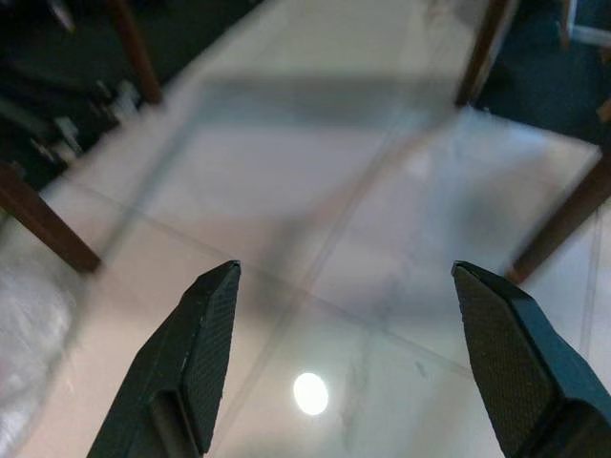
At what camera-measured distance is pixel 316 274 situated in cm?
81.5

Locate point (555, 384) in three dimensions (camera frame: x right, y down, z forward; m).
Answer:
(0.044, 0.028, 0.067)

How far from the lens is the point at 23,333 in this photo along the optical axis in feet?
2.145

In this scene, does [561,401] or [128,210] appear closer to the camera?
[561,401]

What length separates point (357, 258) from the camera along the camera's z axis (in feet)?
2.736

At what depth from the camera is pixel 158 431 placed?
6.6 cm

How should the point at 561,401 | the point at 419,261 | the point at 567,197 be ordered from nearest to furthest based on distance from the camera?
the point at 561,401, the point at 567,197, the point at 419,261

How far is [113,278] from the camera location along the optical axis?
816mm

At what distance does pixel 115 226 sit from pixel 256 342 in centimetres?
44.1

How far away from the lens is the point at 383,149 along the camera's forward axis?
1.001 meters

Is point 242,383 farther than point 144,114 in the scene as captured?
No

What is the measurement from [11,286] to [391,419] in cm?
69.9

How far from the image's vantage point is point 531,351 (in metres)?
0.074

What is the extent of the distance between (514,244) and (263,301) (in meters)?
0.558

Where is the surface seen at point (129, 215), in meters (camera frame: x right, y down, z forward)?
(-0.415, -0.023, 0.903)

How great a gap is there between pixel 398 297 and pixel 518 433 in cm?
72.6

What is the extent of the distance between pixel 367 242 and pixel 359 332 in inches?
8.11

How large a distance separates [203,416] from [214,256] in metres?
0.786

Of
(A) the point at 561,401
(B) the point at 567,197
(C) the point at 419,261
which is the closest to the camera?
(A) the point at 561,401

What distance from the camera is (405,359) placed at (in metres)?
0.705

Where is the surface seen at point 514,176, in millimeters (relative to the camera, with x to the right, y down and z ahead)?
(512, -117, 935)

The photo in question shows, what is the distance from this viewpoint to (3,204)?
605 millimetres

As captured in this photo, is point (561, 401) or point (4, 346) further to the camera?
point (4, 346)
